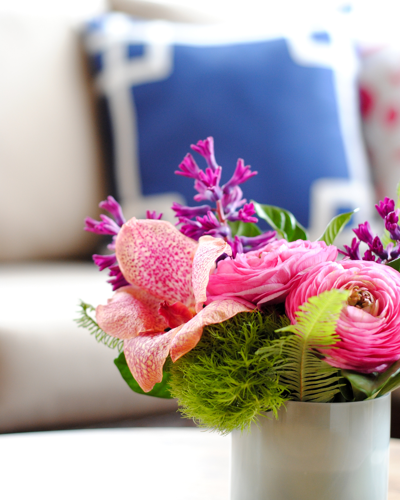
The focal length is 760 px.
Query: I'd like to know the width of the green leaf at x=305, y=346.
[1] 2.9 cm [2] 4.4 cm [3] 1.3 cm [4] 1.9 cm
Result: 2
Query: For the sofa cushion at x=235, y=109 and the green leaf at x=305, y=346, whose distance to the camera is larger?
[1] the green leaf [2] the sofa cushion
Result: 2
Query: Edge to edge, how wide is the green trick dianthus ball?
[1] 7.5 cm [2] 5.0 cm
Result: 1
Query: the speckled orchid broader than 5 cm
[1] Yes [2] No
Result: 1
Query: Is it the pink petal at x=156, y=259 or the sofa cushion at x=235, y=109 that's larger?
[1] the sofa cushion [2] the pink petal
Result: 1
